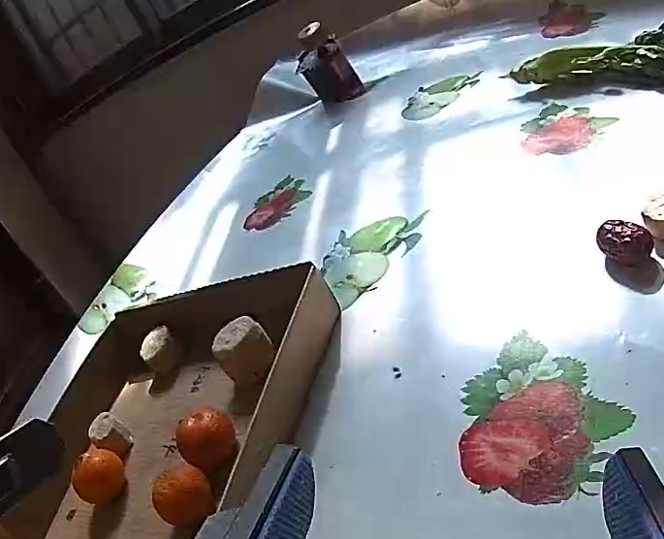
By my estimate, point [234, 211] is 59.3 cm from the camera.
The depth of point [556, 263] is 29.9 cm.
The distance between the camera and point [557, 531] comes out to 19.0 cm.
The photo places point [564, 239] at a depth of 31.0 cm.
